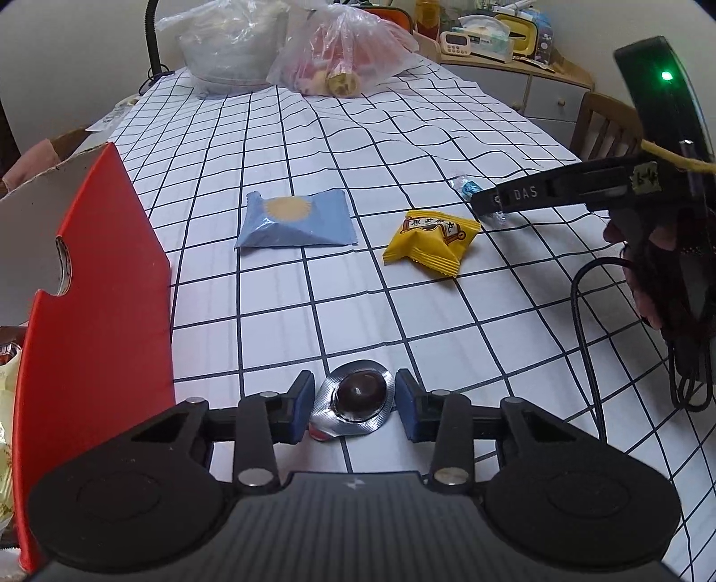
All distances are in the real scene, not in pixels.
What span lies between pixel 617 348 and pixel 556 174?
0.418 feet

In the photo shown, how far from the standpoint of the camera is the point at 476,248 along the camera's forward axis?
236 mm

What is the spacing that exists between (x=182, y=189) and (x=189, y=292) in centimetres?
14.9

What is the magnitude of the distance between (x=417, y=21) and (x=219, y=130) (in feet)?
2.08

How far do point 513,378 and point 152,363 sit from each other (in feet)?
0.65

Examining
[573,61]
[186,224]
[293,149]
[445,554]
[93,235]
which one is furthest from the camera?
[573,61]

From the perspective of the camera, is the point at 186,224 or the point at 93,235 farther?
the point at 186,224

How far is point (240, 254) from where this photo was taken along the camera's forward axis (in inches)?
9.20

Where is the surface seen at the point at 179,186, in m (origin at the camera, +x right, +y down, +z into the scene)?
(-0.182, -0.116, 0.301)

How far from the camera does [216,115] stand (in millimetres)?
432

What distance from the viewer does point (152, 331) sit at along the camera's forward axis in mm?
162

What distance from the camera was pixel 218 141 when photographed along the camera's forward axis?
0.37 m

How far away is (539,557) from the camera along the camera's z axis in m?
0.03

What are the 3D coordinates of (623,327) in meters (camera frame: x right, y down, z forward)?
(0.198, 0.022, 0.187)

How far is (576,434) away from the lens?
0.219 ft

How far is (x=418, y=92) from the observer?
47.5cm

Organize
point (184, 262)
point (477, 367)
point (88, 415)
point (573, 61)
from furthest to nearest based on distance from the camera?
point (573, 61), point (184, 262), point (477, 367), point (88, 415)

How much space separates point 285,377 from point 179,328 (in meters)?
0.08

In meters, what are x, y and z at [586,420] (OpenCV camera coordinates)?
(0.134, 0.071, 0.151)

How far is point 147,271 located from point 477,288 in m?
0.21

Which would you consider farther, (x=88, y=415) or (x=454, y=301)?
(x=454, y=301)

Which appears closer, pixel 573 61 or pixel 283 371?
pixel 283 371

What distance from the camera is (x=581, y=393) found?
0.527 feet
